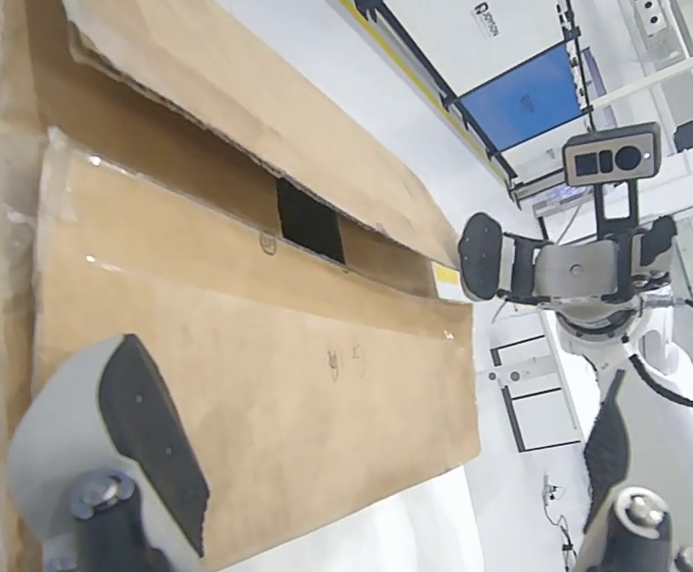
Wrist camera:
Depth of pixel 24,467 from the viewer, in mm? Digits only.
84

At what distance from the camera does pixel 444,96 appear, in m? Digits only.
3.834

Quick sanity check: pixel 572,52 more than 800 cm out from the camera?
No.

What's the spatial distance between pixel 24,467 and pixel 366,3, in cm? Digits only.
320.0

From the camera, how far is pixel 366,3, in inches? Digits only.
112.1

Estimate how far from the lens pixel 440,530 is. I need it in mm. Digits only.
614

